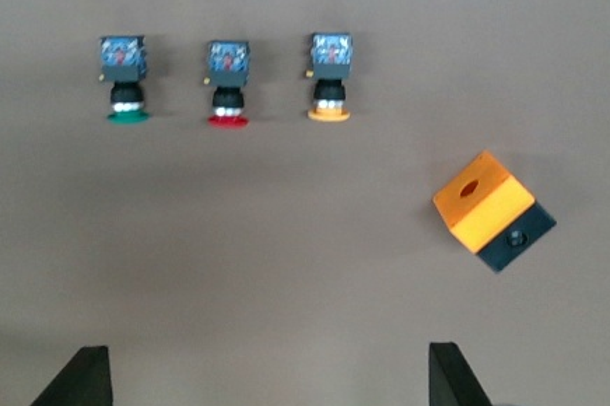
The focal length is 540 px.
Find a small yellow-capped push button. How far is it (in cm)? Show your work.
Location: (484, 199)
Edge pixels: (451, 230), (511, 175)
Size in the image = sqrt((511 - 451)^2 + (230 - 175)^2) = 81 px
Real size: about 7.0 cm
Distance = focal length * real size / size in the image = 540 * 7.0 / 81 = 46.7 cm
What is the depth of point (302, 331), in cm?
60.2
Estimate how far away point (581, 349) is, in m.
0.609
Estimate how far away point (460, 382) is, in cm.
12.5
